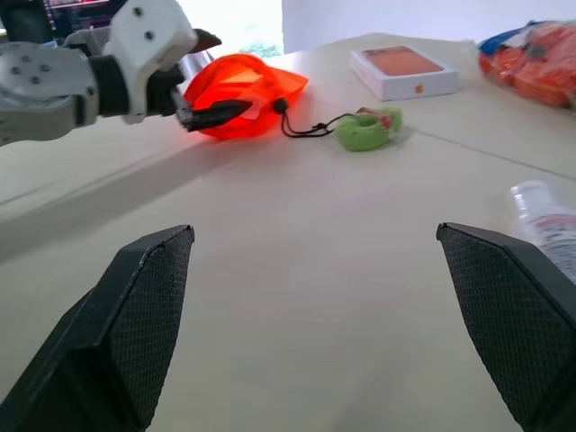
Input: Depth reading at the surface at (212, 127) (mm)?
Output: 346
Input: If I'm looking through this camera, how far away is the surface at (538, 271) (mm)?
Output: 67
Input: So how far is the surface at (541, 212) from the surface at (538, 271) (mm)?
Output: 164
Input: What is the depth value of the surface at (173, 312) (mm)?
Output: 82
